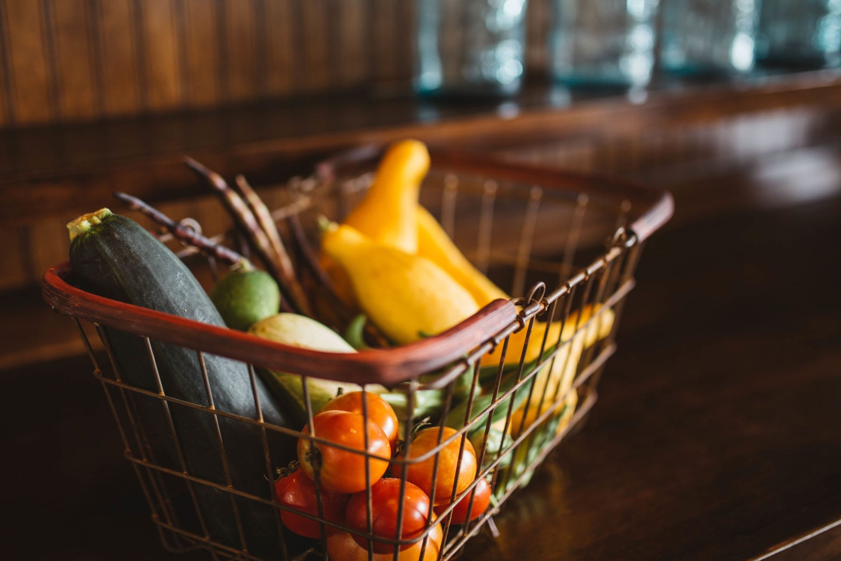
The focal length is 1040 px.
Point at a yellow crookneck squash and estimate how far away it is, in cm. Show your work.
Pixel: (386, 208)
Edge pixels: (339, 296), (421, 143)
Span in pixels = √((421 - 339)² + (296 - 143)²) = 174 px
Physical span ≈ 11.7 cm
Depth = focal length · physical span / span in pixels = 1040 · 11.7 / 174 = 69.9 cm
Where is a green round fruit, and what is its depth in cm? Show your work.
Pixel: (245, 298)
Edge pixels: (216, 305), (279, 290)
Span in pixels = √((279 - 216)² + (305 - 290)²) = 65 px
Physical span ≈ 3.5 cm
Depth = focal length · physical span / span in pixels = 1040 · 3.5 / 65 = 56.0 cm
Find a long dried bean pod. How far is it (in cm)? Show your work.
Pixel: (250, 229)
Edge pixels: (186, 156), (309, 314)
Span in pixels = √((309 - 186)² + (314 - 156)²) = 200 px
Physical span ≈ 12.1 cm
Depth = focal length · physical span / span in pixels = 1040 · 12.1 / 200 = 62.9 cm
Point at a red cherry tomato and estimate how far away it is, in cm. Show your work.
Pixel: (344, 460)
Edge pixels: (298, 440), (388, 462)
Span in pixels = √((388 - 298)² + (462 - 440)²) = 93 px
Physical span ≈ 4.1 cm
Depth = focal length · physical span / span in pixels = 1040 · 4.1 / 93 = 45.8 cm
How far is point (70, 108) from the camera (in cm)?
79.7
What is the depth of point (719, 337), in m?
0.814
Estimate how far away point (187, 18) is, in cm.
83.7
